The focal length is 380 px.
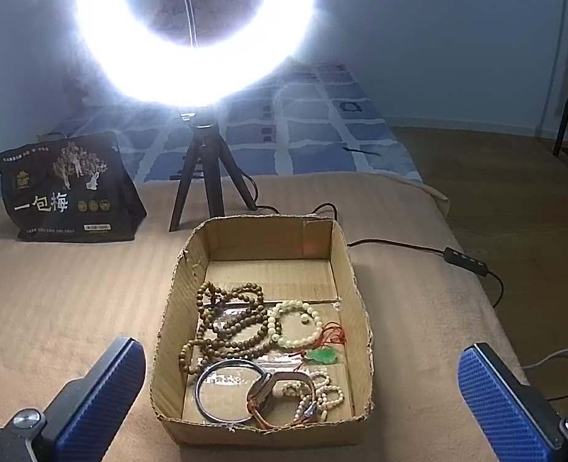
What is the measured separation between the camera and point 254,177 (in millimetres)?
664

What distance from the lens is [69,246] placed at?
0.520m

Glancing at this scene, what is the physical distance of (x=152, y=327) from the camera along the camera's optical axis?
399 mm

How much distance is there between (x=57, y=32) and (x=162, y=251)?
1.021 metres

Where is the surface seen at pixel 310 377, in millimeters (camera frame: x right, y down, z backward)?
(22, 129, -315)

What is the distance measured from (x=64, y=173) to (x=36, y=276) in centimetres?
15.7

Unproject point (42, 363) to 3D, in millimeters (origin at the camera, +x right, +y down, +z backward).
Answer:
(-276, 149, -349)

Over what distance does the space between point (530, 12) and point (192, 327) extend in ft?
6.635

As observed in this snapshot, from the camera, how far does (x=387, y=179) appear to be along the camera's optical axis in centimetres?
66.4

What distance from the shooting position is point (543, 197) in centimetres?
124.7

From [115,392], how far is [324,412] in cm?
25.5

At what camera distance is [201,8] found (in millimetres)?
1007

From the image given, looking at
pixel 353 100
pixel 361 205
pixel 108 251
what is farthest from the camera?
pixel 353 100

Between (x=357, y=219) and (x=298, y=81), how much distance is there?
87.8cm

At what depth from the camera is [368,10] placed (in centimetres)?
145.8

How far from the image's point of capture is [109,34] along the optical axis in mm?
357

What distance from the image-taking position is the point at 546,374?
2.111 feet

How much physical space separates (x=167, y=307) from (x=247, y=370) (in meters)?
0.097

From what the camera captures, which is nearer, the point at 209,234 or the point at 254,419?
the point at 254,419

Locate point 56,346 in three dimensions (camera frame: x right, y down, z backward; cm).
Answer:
(-26.5, 13.4, -36.9)

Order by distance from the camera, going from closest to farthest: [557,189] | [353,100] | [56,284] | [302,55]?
[56,284] < [353,100] < [557,189] < [302,55]

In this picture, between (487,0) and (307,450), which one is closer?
(307,450)

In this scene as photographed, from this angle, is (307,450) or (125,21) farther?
(125,21)
